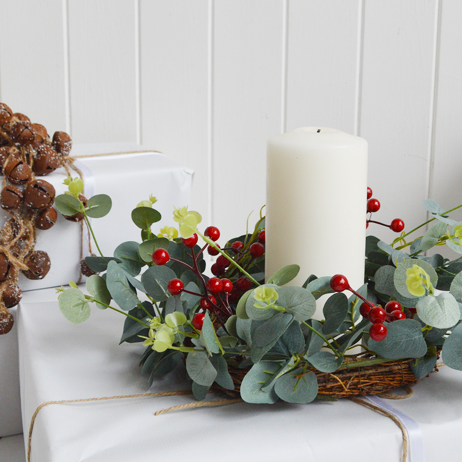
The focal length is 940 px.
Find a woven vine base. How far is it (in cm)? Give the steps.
Pixel: (355, 379)
Edges: (233, 383), (414, 378)
Size in the image = sqrt((414 - 233)**2 + (383 - 378)**2) = 181 px
True size ~ 12.9 cm
Distance from the camera = focal length * true size / size in the image = 940 * 12.9 / 181 = 67.0 cm
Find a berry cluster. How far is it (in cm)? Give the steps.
Pixel: (221, 271)
Edges: (173, 294), (263, 238)
Size in the image = sqrt((263 - 173)**2 + (294 - 238)**2) = 106 px
True size ~ 8.1 cm
Distance from the camera = focal length * true size / size in the image = 940 * 8.1 / 106 = 71.8 cm
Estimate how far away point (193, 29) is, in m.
1.12
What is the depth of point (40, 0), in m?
1.07
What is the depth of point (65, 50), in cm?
109.8
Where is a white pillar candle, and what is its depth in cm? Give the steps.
Pixel: (316, 203)
Edges: (315, 127), (319, 309)
Size in the image = sqrt((319 - 315)**2 + (309 - 127)**2) = 182 px
True size ~ 13.1 cm
Distance from the camera = focal length * true size / size in the image = 940 * 13.1 / 182 = 67.7 cm
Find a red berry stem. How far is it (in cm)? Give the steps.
Pixel: (203, 285)
Edges: (190, 247), (227, 334)
Size in the image = sqrt((227 - 190)**2 + (334 - 247)**2) = 95 px
True size ~ 6.8 cm
Distance from the camera = focal length * true size / size in the image = 940 * 6.8 / 95 = 67.3 cm
